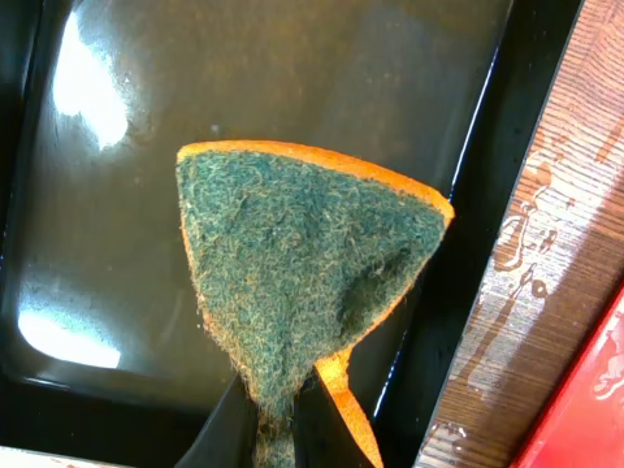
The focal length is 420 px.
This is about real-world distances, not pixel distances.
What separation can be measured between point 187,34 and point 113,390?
0.153 meters

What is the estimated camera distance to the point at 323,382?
0.081 meters

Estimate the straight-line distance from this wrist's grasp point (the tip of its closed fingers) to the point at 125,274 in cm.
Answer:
10.5

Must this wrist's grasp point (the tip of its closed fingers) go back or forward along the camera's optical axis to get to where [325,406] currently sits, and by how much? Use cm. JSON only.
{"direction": "back", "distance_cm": 2.3}

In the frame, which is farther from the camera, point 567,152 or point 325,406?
point 567,152

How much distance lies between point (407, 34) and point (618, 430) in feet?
0.758

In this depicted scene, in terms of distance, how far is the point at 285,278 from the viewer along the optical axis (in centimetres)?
8.2

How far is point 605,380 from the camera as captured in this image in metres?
0.226

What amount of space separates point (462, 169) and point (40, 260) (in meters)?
0.179

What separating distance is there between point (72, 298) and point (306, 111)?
12.5 centimetres

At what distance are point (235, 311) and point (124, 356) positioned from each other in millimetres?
125

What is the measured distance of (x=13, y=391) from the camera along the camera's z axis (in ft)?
0.535

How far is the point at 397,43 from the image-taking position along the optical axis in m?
0.173

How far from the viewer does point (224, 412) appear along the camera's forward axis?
0.068m

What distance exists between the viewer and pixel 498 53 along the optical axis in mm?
178

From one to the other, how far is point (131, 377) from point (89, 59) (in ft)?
0.436

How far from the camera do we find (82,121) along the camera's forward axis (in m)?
0.157

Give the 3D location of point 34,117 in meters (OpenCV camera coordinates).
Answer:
(-0.106, -0.045, 0.153)

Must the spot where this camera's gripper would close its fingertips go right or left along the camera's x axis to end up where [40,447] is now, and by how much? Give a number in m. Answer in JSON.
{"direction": "left", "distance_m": 0.091}

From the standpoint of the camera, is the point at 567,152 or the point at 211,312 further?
the point at 567,152

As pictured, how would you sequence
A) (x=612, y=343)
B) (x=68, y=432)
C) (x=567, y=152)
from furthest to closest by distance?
(x=612, y=343), (x=567, y=152), (x=68, y=432)

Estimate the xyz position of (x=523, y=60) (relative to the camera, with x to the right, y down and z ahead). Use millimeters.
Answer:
(79, -65, 163)

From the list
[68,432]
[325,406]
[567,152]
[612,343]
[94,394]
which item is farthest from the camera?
[612,343]

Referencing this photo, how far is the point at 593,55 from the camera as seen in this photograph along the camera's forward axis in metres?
0.195

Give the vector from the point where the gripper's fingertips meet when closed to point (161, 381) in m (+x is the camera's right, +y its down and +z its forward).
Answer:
(-0.059, 0.032, 0.088)

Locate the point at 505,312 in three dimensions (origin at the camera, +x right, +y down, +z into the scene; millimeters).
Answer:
(93, 38, 212)

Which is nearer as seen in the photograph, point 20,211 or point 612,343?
point 20,211
